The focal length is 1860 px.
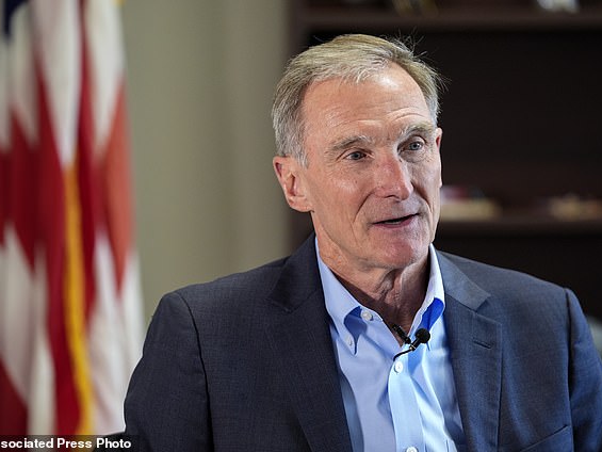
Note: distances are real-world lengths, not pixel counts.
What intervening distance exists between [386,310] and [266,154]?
9.55ft

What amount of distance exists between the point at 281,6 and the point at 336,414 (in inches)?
130

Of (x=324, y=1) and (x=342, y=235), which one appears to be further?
(x=324, y=1)

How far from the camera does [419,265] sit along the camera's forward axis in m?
3.34

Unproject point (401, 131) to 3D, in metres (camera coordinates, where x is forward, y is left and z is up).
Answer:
(3.05, -0.16, 0.16)

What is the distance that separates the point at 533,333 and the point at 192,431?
68 cm

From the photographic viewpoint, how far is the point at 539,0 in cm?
588

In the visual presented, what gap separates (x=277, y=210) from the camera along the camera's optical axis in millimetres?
6215

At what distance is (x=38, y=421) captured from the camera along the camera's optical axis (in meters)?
5.08

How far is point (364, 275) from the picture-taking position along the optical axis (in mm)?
3254

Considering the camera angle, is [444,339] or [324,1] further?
[324,1]

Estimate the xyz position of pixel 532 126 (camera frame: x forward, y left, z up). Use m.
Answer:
(6.23, -0.78, 0.33)

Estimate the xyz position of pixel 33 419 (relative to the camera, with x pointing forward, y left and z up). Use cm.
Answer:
(510, 74, -53)

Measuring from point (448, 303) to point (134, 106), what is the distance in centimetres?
293

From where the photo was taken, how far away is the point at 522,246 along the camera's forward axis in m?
6.31

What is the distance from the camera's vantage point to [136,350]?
17.5ft

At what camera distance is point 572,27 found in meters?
5.80

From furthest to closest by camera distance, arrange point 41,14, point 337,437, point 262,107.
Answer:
point 262,107, point 41,14, point 337,437

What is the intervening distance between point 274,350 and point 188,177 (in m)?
3.00

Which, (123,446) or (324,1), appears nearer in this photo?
(123,446)

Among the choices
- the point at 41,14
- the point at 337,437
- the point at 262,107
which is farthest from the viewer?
the point at 262,107

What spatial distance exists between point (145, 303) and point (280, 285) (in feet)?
9.30

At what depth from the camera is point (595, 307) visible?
6374mm
